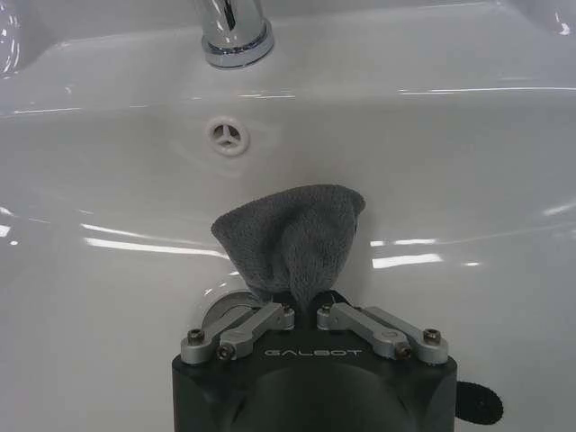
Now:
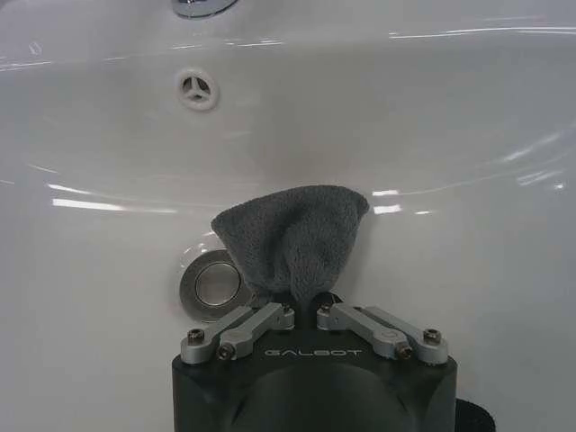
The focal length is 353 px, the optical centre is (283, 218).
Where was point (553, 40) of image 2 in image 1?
out of view
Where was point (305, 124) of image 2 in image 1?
[332, 168]
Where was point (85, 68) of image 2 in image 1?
[122, 116]
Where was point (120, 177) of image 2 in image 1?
[148, 217]
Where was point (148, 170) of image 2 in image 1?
[175, 210]
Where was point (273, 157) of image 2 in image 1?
hidden
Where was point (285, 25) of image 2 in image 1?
[313, 76]
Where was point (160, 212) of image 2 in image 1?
[186, 252]
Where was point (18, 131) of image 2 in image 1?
[55, 174]
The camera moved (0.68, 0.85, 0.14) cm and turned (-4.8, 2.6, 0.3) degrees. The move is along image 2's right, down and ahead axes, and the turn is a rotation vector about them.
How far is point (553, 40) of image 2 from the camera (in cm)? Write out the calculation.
In image 1: out of view, so can't triangulate
Depth ≈ 17.3 cm
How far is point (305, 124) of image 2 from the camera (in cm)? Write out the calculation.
In image 1: (332, 168)
Lens distortion: small
Corrected for the turn = (332, 168) rotated by (4.8, -2.6, -0.3) degrees = (316, 138)
Parallax in y = 138 - 124 = 14 px
Pixels from centre = 138 - 218 = -80 px
Depth = (focal length · move down - pixels from centre · move ahead) / parallax = (353 · 0.85 - (-80) · 0.14) / 14 = (300.05 - (-11.2)) / 14 = 311.25 / 14 = 22.2 cm
